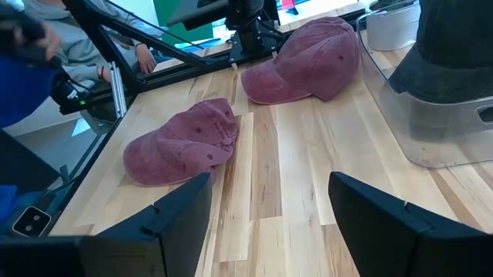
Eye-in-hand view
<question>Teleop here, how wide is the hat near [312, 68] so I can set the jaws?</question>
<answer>approximately 21.0 cm</answer>
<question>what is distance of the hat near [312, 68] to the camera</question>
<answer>approximately 44.4 cm</answer>
